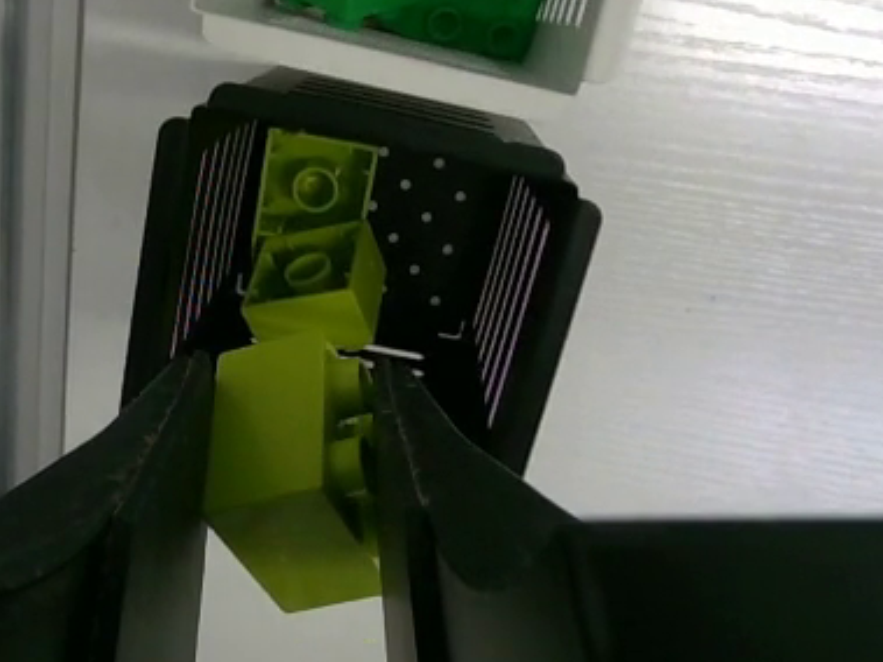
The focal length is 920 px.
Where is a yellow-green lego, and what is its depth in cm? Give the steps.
Position in the image: (287, 399)
Endpoints: (277, 340), (296, 610)
Size in pixels = sqrt((296 - 277)^2 + (610 - 340)^2) = 271 px
True size: about 4.4 cm
Depth = focal length * true size / size in pixels = 920 * 4.4 / 271 = 14.9 cm
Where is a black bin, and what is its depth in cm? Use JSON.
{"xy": [483, 229], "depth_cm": 27.9}
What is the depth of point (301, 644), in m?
0.331
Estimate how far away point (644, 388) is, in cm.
29.1
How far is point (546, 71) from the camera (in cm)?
19.8
